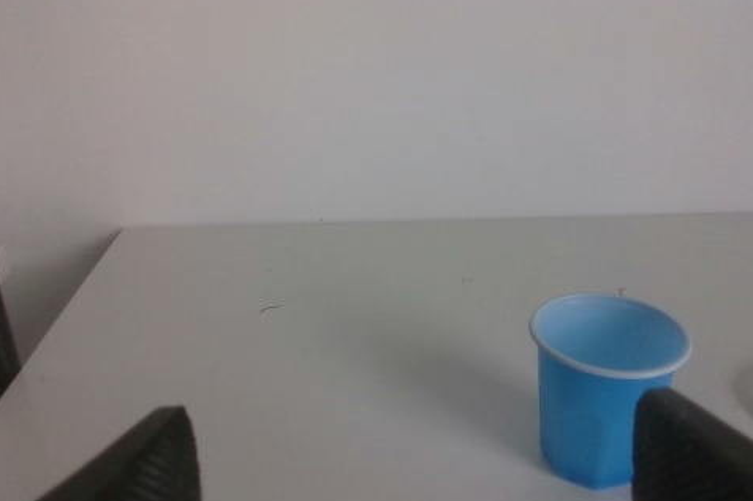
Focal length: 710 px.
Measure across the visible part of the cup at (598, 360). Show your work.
Actual size ~ 9.2 cm
Edge pixels: (549, 466), (628, 299)
Size in pixels = sqrt((628 - 549)**2 + (466 - 299)**2) = 185 px
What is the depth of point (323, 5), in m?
0.558
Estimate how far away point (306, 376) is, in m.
0.429
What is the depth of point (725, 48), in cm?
58.3
